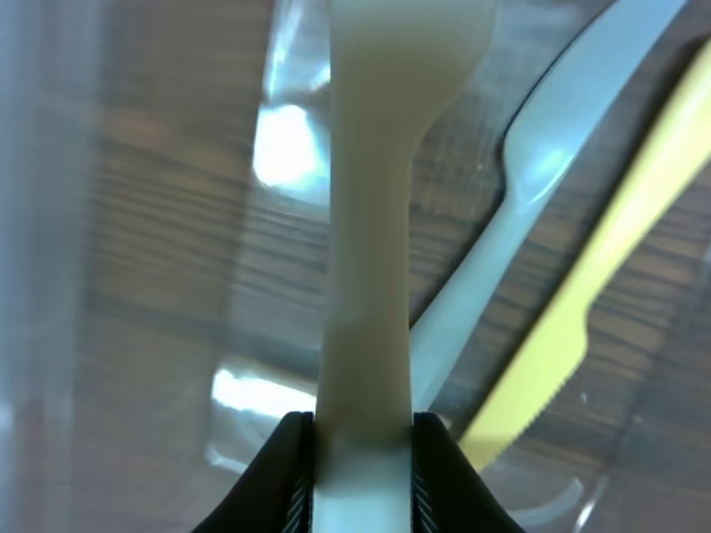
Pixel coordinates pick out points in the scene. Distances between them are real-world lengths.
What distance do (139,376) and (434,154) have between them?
0.150m

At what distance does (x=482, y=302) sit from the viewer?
0.548ft

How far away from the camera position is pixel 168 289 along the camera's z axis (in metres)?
0.190

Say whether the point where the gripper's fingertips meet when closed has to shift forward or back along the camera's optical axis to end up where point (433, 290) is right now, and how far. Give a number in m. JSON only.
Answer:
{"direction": "forward", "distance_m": 0.080}

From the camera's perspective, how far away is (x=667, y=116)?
144 mm

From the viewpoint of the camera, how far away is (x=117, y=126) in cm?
17.5

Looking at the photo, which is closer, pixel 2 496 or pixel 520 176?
pixel 520 176

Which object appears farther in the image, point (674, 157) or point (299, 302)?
point (299, 302)

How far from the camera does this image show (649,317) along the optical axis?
171mm

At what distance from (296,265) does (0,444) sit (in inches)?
6.73

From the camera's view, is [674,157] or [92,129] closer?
[674,157]

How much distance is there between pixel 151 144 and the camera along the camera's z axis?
0.574ft

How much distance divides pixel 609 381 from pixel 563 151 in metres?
0.089

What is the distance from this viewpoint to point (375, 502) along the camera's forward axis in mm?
89

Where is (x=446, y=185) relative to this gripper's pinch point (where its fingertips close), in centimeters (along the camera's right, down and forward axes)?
(3.1, -6.2, 7.0)

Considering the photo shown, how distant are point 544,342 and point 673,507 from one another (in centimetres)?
9.4

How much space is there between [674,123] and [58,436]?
10.62 inches

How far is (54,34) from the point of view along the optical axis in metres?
0.169

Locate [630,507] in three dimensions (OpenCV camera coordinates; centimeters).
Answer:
(11.2, 9.8, 19.3)

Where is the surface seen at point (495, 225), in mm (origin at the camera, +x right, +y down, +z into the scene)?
(47, -14, 160)

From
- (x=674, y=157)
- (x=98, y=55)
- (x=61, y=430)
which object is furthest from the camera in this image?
(x=61, y=430)

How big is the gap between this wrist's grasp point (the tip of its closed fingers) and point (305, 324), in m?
0.094

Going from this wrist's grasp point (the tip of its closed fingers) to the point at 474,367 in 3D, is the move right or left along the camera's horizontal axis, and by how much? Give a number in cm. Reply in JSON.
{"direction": "right", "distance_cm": 4.5}

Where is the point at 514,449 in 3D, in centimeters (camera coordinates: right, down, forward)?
(6.4, 7.3, 19.1)

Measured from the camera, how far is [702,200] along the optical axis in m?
0.158

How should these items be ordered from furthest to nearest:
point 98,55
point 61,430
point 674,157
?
point 61,430
point 98,55
point 674,157

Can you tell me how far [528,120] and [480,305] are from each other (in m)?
0.063
